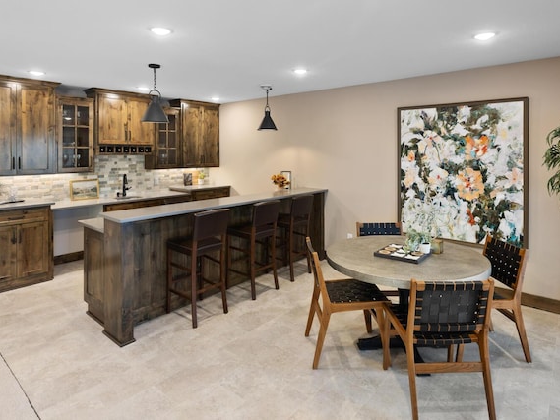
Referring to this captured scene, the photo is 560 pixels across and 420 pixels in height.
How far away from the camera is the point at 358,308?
8.89 ft

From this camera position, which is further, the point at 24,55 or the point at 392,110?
the point at 392,110

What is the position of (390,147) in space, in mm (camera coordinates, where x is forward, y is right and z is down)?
(4823, 1366, -781)

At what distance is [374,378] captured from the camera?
2652mm

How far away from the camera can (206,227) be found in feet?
11.2

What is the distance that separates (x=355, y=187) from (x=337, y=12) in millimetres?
2890

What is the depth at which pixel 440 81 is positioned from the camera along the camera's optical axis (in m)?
4.36

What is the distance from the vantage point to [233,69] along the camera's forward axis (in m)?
4.15

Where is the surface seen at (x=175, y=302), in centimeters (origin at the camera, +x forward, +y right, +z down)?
(385, -103, 91)

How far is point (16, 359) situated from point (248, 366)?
5.67ft

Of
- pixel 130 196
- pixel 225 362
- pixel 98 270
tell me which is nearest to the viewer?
pixel 225 362

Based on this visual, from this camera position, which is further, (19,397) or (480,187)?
(480,187)

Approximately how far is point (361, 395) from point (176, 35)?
2903 millimetres

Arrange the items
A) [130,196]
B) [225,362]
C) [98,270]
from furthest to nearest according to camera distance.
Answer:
[130,196]
[98,270]
[225,362]

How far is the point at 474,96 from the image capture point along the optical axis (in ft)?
13.5

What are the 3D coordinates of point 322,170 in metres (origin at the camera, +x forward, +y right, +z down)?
(5.56, 0.60, -0.56)

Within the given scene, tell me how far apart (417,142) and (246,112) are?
9.94ft

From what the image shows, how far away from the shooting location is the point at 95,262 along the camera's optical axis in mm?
3487

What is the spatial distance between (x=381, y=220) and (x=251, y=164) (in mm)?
2524

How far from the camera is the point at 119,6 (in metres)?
2.46

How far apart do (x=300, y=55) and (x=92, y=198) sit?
3729 mm

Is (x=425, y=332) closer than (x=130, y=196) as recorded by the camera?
Yes

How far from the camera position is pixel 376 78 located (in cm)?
463
